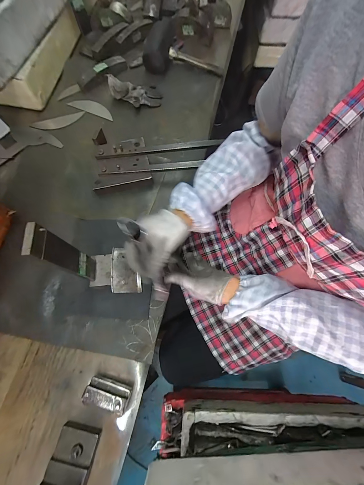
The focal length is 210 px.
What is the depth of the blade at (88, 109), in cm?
59.7
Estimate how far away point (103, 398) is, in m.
0.340
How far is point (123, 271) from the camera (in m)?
0.416
